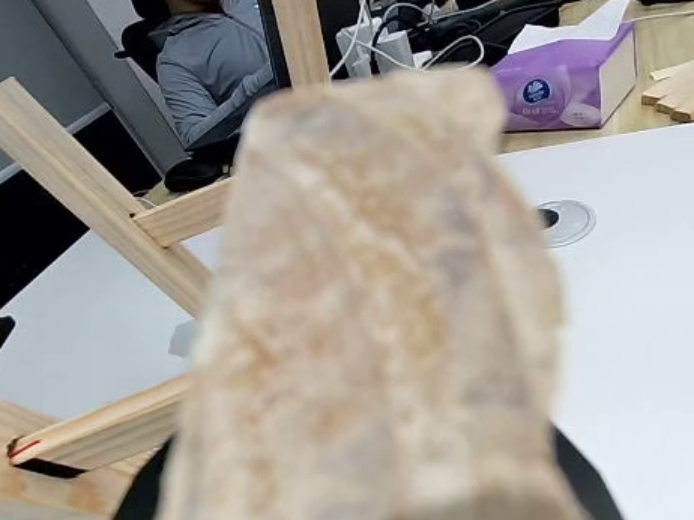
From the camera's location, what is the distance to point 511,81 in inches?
18.90

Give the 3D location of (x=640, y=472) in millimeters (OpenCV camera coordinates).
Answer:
(139, 100, 200)

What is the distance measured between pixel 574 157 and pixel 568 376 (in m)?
0.242

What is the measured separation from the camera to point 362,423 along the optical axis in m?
0.063

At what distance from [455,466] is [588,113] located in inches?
18.81

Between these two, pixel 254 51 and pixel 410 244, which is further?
pixel 254 51

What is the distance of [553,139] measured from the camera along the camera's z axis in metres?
0.470

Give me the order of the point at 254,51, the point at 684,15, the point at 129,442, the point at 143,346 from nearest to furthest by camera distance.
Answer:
1. the point at 129,442
2. the point at 143,346
3. the point at 684,15
4. the point at 254,51

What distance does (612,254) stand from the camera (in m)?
0.310

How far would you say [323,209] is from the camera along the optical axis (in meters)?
0.091

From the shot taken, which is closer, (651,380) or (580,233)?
(651,380)

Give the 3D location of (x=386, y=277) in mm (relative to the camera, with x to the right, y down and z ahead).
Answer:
(7, 3, 81)

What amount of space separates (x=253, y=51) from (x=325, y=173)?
126.8 cm

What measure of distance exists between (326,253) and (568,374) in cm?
22.5

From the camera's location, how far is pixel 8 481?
5.69 inches

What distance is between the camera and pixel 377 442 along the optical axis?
6.1cm

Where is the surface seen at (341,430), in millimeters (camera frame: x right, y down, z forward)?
(-1, 24, 63)

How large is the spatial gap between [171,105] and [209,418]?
1.294 meters

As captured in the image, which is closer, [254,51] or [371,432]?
[371,432]

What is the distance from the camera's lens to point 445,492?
0.056m

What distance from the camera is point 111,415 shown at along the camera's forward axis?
0.148 metres

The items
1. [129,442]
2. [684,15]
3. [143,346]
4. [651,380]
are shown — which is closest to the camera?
[129,442]

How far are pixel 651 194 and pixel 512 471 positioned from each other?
35.8cm
